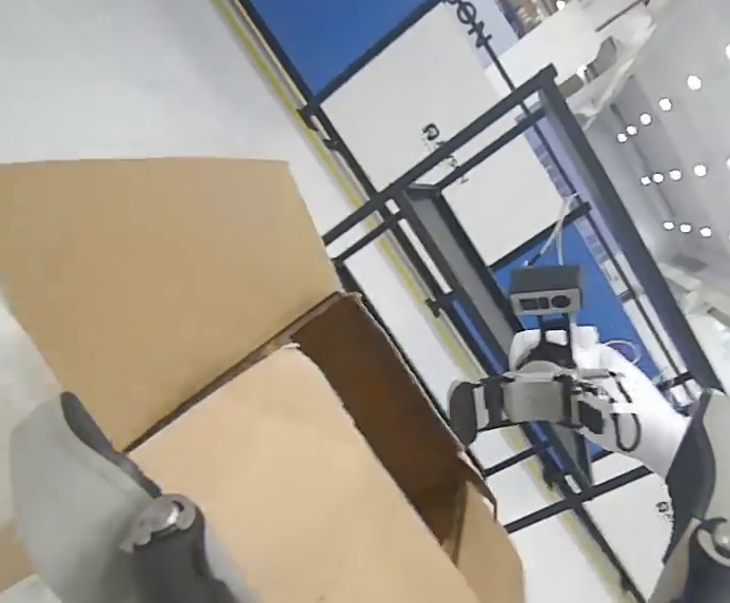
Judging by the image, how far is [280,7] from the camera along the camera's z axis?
10.417 ft

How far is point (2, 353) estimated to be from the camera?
0.38 m

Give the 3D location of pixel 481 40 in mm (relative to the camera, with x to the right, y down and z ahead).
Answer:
(634, -1409, 2845)

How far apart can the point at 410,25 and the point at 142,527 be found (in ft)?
10.61

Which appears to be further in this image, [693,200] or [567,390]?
[693,200]

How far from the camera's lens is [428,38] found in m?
2.90

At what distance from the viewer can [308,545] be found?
0.839 ft

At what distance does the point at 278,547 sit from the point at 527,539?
105.48 inches

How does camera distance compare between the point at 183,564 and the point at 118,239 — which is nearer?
the point at 183,564

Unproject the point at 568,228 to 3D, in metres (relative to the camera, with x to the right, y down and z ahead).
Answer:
(1.166, -0.434, 2.849)

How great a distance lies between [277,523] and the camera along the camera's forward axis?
25.0 cm

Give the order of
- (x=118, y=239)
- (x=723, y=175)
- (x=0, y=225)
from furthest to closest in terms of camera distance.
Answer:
1. (x=723, y=175)
2. (x=118, y=239)
3. (x=0, y=225)

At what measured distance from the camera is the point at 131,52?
6.796ft

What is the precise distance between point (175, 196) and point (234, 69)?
2.78 metres

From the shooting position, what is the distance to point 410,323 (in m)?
2.91

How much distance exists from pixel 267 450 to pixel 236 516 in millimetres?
41

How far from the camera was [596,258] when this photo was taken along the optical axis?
110.37 inches

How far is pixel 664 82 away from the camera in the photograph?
554.8 centimetres

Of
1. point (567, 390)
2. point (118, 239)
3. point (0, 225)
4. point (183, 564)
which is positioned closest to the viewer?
point (183, 564)

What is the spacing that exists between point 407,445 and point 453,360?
256.6 cm

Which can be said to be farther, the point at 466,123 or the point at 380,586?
the point at 466,123

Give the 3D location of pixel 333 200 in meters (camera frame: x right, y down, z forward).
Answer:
(-0.159, -0.527, 2.844)

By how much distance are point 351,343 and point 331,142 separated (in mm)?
2865
